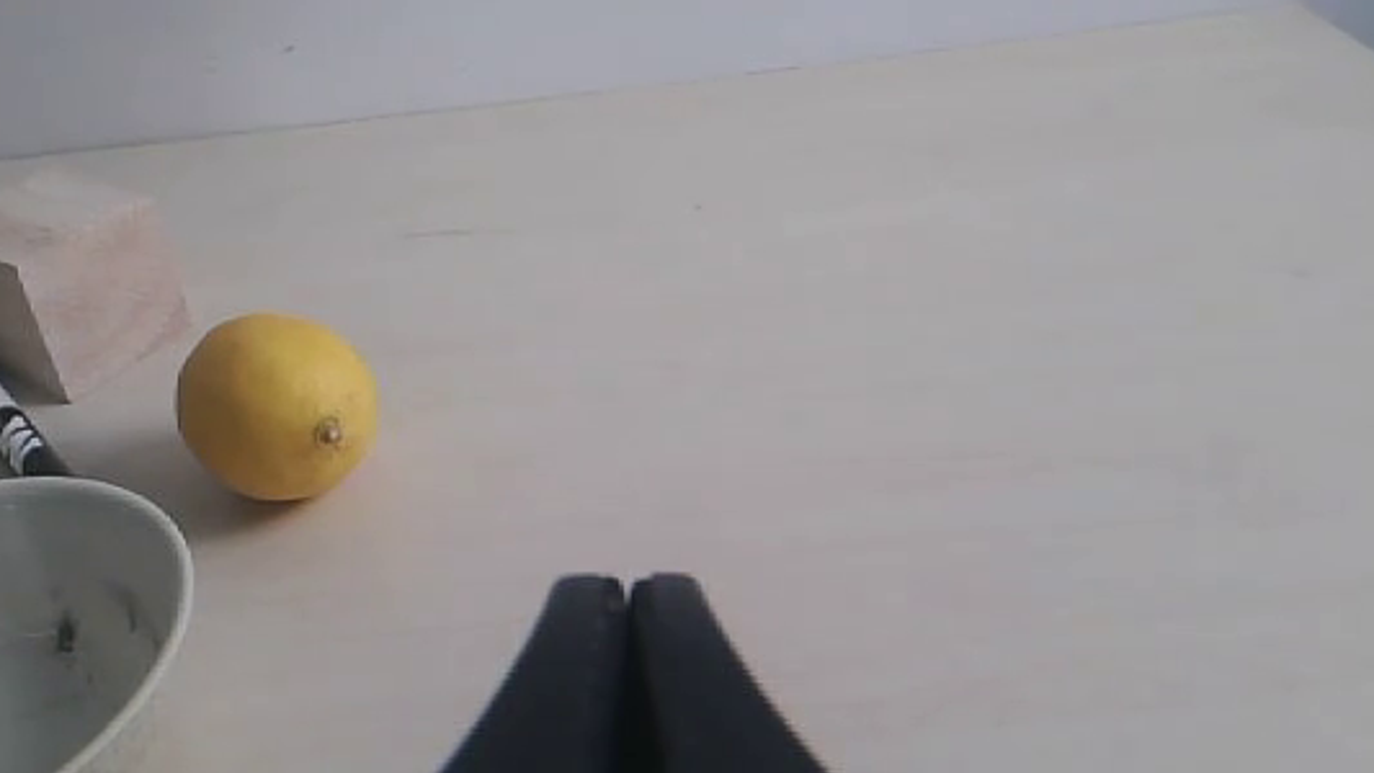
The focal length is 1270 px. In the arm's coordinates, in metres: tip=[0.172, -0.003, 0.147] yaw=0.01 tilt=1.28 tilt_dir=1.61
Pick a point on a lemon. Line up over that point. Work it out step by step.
Lemon: pixel (277, 392)
Where the gripper would land: below the picture
Offset right in the picture ≈ -0.115 m
Offset up in the picture ≈ 0.220 m
Picture right, in the arm's axes = (cos(yaw), sin(yaw)) = (cos(0.01), sin(0.01)) = (1.000, 0.010)
Picture up, in the arm's axes = (-sin(yaw), cos(yaw)) = (-0.010, 1.000)
Move = offset right × picture right + offset up × picture up = -0.115 × (1.000, 0.010) + 0.220 × (-0.010, 1.000) = (-0.117, 0.219) m
Target = tip + move = (0.172, -0.003) + (-0.117, 0.219) = (0.055, 0.216) m
Distance to move = √((-0.117)² + 0.219²) = 0.248 m
Lined up before the move (within 0.02 m)? 0.248 ≥ 0.02, so no
